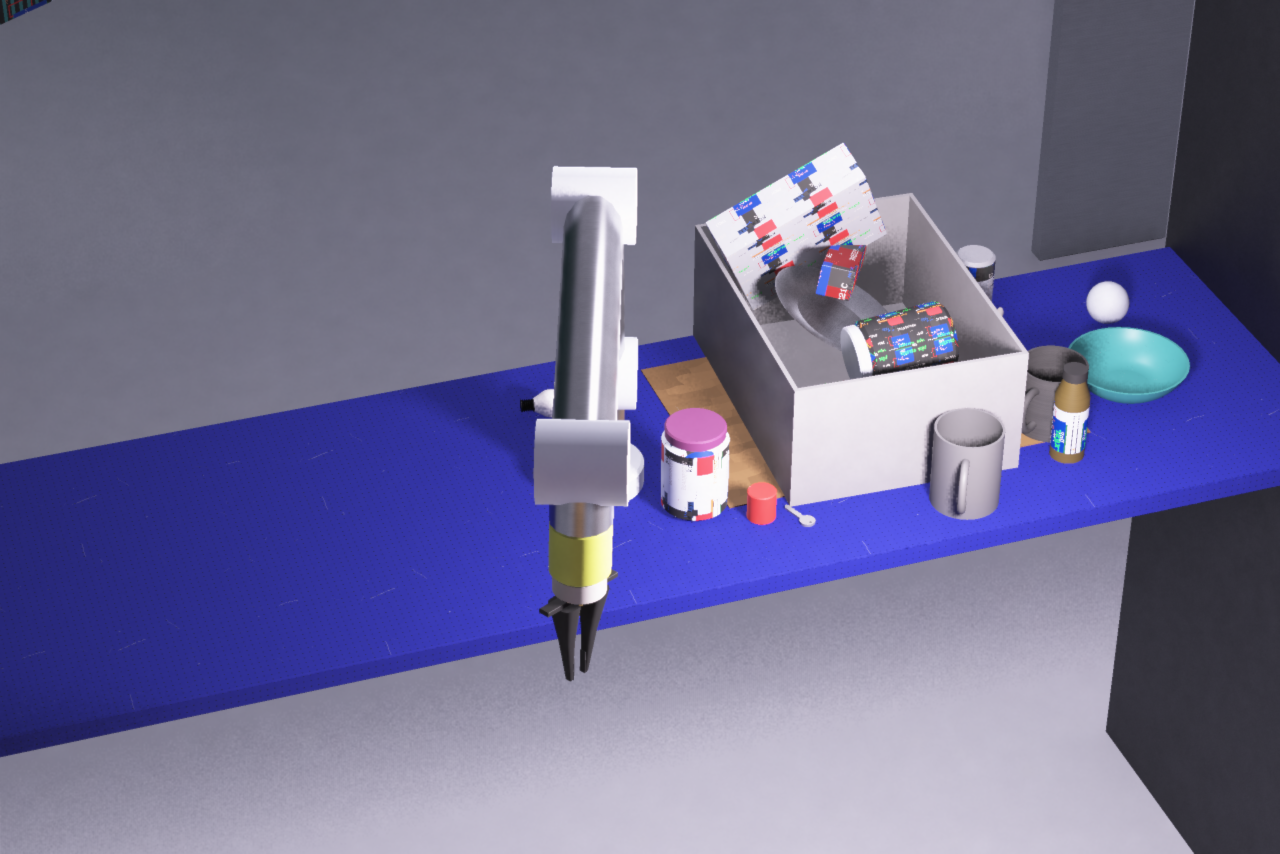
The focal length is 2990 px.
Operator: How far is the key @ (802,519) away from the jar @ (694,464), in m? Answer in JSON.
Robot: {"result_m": 0.16}
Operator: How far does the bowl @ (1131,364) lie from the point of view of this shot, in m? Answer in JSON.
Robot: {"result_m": 3.91}
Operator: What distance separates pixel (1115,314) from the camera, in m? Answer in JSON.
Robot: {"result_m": 3.97}
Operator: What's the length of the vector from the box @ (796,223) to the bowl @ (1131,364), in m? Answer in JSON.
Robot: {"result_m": 0.51}
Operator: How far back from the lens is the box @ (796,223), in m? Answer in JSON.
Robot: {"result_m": 3.73}
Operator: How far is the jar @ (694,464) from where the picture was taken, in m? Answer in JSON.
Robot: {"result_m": 3.57}
